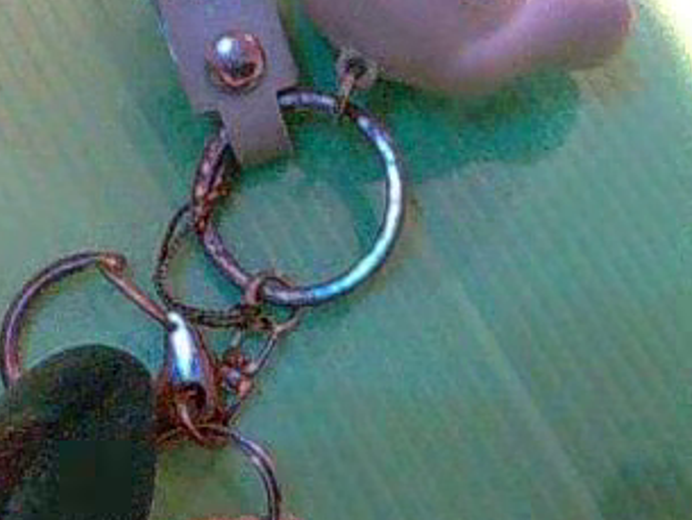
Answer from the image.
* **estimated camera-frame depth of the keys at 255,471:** 0.11 metres
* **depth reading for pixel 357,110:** 0.11 metres
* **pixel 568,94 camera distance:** 0.12 metres
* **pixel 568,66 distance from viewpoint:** 0.11 metres
